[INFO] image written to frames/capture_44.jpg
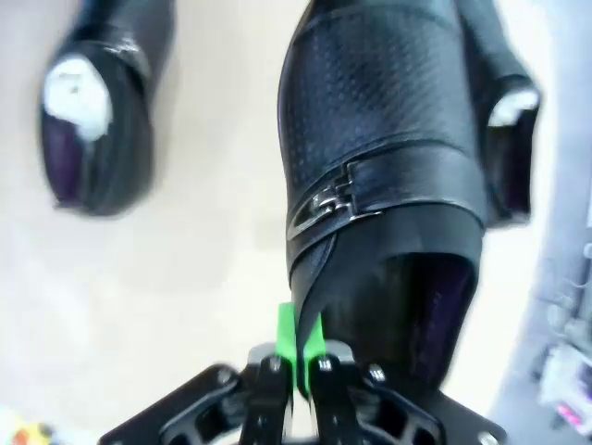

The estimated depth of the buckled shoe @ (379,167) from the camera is 11.2 cm.
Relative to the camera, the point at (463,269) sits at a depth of 11.7 cm.
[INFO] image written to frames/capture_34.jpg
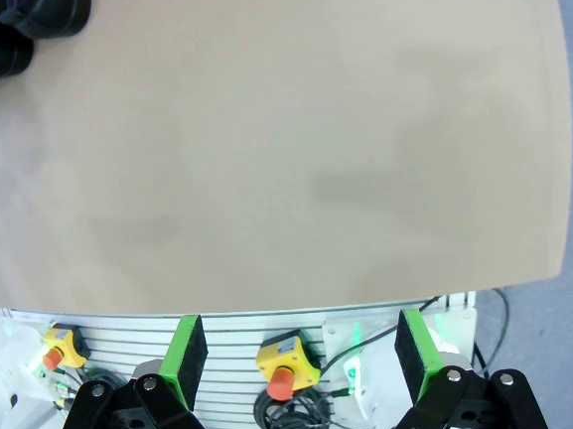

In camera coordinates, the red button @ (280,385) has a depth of 47.5 cm.
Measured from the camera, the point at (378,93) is 29.7 cm away.
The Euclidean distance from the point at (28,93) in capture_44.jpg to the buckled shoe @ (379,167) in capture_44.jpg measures 34.7 cm.
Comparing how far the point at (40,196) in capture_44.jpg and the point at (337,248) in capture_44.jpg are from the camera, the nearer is the point at (337,248) in capture_44.jpg.
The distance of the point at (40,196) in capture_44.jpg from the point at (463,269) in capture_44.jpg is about 36.1 cm.
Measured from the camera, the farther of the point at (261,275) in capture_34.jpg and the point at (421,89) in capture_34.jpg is the point at (261,275) in capture_34.jpg.
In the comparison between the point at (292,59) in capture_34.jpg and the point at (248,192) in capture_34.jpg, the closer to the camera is the point at (292,59) in capture_34.jpg.
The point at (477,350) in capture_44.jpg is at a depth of 36.5 cm.
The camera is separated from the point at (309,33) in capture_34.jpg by 28.8 cm.
